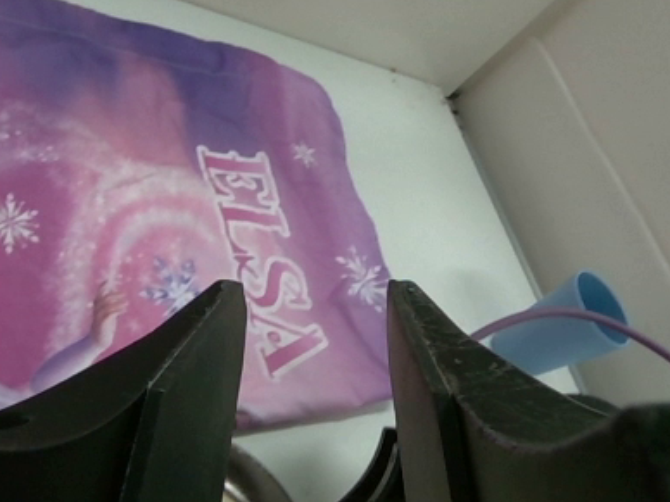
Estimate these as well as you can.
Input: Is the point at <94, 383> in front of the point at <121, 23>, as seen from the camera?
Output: Yes
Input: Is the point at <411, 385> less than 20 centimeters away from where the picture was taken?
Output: Yes
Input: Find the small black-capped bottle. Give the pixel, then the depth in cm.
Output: Can't see any small black-capped bottle
